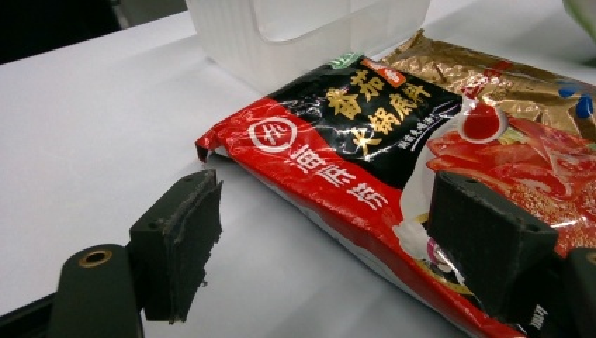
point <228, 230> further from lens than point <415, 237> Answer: yes
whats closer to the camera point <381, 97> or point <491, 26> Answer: Closer: point <381, 97>
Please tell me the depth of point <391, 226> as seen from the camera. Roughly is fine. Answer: About 5 inches from the camera.
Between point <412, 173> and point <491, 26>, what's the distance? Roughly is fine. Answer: roughly 12 inches
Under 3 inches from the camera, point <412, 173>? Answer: no
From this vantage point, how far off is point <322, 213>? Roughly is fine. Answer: Roughly 6 inches.
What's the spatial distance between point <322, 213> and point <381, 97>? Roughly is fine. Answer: approx 4 inches
